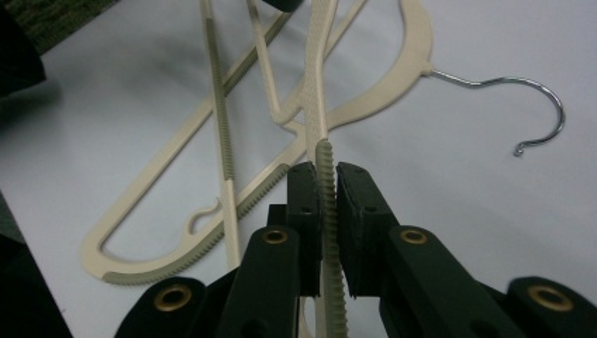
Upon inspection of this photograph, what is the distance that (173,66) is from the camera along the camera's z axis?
24.1cm

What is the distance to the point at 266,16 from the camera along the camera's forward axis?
0.817ft

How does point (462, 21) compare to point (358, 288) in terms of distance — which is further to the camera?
point (462, 21)

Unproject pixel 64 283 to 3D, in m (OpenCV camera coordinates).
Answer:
(-0.135, 0.066, 0.175)

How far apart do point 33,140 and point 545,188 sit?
1.109 feet

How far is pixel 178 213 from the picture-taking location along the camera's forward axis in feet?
0.600

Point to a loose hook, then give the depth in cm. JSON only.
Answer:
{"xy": [559, 103], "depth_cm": 17.2}

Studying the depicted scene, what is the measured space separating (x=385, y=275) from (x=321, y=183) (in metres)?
0.033

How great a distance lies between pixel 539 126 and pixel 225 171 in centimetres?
18.2

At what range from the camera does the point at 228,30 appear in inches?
9.83

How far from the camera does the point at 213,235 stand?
6.74 inches

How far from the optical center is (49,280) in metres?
0.177

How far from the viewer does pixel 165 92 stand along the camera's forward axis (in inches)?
9.06

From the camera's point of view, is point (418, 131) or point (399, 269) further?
point (418, 131)

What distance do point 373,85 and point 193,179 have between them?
0.430 feet

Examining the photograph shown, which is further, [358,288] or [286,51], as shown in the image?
[286,51]

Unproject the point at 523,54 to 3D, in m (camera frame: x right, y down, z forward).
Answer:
(0.142, -0.072, 0.192)

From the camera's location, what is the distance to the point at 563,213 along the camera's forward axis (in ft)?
0.484
